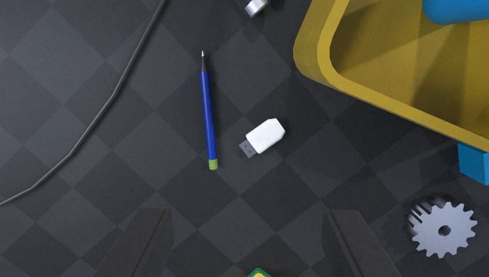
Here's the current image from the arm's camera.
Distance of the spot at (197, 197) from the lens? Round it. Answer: Measured from the camera, the spot at (197, 197) is 25 cm away.
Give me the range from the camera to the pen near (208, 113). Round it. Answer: Relative to the camera, the pen near (208, 113) sits at a depth of 23 cm.
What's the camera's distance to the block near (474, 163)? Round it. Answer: The depth at the block near (474, 163) is 23 cm.
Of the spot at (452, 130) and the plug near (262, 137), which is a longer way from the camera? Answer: Looking at the spot at (452, 130) and the plug near (262, 137), the one further back is the plug near (262, 137).
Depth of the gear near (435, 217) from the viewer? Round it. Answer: The gear near (435, 217) sits 24 cm from the camera.
